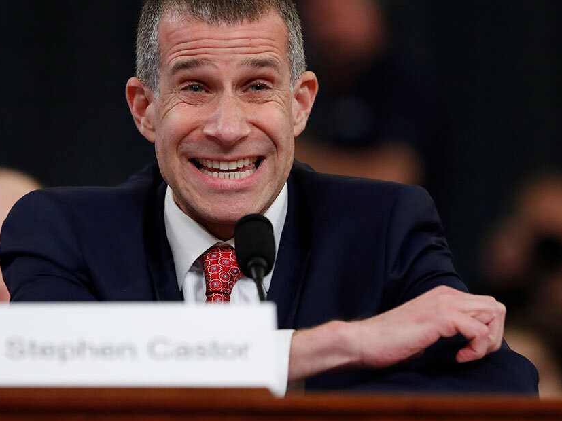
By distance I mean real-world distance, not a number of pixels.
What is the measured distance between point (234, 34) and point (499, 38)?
21.5 ft

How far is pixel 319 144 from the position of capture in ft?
26.2

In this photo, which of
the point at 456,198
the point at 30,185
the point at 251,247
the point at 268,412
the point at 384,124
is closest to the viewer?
the point at 268,412

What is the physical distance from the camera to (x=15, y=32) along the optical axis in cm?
1004

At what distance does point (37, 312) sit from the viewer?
2.39 m

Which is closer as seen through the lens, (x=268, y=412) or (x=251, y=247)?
(x=268, y=412)

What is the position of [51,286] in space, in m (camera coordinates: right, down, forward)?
(-0.34, 0.11, 3.45)

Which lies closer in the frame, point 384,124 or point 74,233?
point 74,233

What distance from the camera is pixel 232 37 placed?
11.8 ft

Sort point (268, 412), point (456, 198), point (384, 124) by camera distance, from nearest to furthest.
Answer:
point (268, 412) → point (384, 124) → point (456, 198)

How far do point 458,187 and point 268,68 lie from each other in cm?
632

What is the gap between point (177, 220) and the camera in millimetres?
3796

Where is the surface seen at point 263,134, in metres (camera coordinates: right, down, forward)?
(-0.03, -0.12, 3.63)

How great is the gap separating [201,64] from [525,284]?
3613 mm

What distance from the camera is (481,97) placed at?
32.9 feet

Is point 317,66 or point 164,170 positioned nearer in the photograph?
point 164,170

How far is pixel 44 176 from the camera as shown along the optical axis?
390 inches

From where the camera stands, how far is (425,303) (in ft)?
9.96

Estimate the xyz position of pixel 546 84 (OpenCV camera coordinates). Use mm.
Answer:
(1130, -538, 10039)

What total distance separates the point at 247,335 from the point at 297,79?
1.48m

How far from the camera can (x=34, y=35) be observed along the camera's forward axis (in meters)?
10.0

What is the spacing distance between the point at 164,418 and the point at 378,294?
4.50 feet

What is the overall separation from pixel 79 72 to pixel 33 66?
0.65 ft
